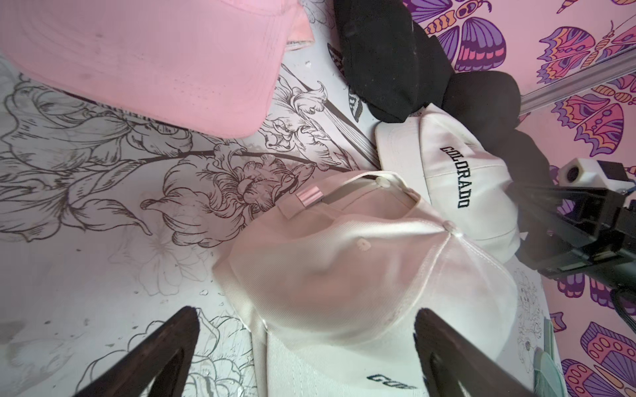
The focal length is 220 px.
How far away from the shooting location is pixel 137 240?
0.459ft

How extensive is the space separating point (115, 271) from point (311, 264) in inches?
4.57

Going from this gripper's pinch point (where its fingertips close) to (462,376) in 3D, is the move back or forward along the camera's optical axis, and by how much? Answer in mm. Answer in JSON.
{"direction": "back", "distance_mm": 21}

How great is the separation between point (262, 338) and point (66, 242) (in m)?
0.132

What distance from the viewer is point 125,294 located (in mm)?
132

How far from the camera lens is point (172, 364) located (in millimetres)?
76

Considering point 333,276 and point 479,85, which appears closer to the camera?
point 333,276

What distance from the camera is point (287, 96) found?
0.226 m

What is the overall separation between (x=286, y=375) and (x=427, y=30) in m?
0.552

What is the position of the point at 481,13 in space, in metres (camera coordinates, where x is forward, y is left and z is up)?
(0.400, -0.313, 0.304)

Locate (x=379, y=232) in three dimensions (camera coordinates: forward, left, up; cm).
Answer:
(14.0, -4.5, -2.2)

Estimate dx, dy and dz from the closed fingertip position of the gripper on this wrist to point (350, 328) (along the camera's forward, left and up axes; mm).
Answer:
(20, -22, -15)

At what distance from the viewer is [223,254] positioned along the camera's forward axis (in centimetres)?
16.5

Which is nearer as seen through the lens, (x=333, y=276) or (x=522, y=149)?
(x=333, y=276)

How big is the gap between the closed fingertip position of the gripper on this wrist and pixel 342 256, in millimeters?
45

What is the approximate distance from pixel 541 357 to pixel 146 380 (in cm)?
66.0

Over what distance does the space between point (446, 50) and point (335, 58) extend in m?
0.344

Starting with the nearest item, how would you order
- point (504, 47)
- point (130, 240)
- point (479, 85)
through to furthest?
point (130, 240) → point (479, 85) → point (504, 47)

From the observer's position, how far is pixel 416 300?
0.114 m

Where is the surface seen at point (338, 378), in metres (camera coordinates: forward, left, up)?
(0.163, -0.023, -0.126)

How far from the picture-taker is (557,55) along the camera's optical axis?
19.21 inches

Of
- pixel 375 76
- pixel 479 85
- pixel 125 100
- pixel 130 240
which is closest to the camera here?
pixel 125 100

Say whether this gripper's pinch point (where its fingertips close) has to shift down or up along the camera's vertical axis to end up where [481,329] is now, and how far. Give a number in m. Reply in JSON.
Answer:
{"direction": "down", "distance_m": 0.023}

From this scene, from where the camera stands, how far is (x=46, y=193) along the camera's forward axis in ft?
0.403

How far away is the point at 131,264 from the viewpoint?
0.136 m

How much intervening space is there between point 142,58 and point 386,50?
22.7 cm
